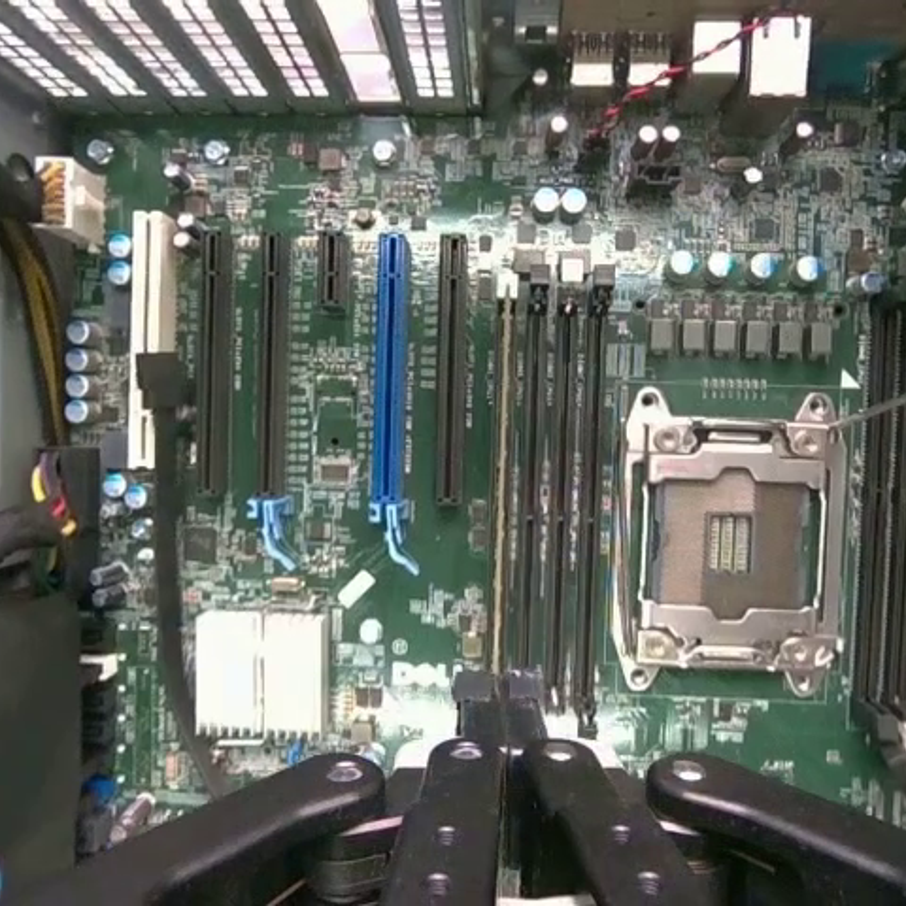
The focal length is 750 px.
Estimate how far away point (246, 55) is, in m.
0.218
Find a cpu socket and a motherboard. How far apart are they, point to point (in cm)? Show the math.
Cpu socket: at (731, 527), depth: about 25.0 cm
Motherboard: at (529, 367), depth: about 25.2 cm
Gap across the image: about 8.7 cm
Depth gap = 25.2 - 25.0 = 0.2 cm
Distance = sqrt(gap across the image^2 + depth gap^2) = sqrt(8.7^2 + 0.2^2) = 8.7 cm
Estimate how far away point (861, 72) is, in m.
0.242
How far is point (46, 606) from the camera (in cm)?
22.5
